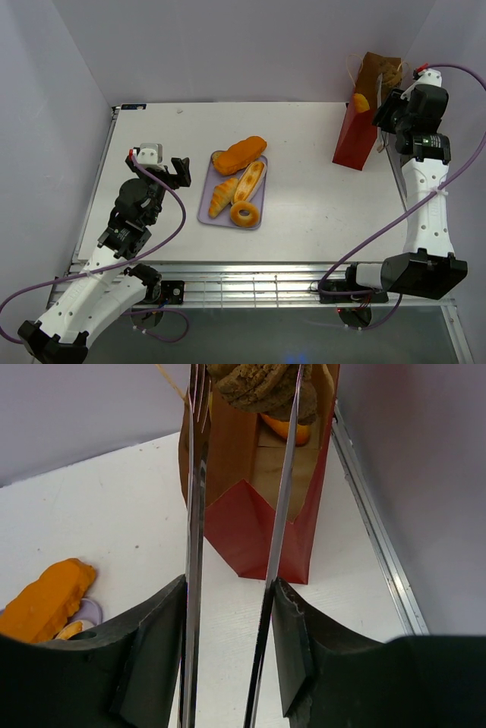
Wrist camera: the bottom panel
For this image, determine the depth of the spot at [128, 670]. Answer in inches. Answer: Somewhere near 2.8 inches.
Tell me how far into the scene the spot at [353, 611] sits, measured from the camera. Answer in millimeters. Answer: The camera is 448 millimeters from the spot at [353, 611].
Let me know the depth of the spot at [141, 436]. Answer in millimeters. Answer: About 590 millimeters.
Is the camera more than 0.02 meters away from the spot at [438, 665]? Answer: Yes.
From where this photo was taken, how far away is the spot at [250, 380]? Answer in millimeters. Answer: Roughly 154 millimeters from the viewpoint.
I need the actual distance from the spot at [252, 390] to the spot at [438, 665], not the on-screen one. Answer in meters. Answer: 0.160 meters
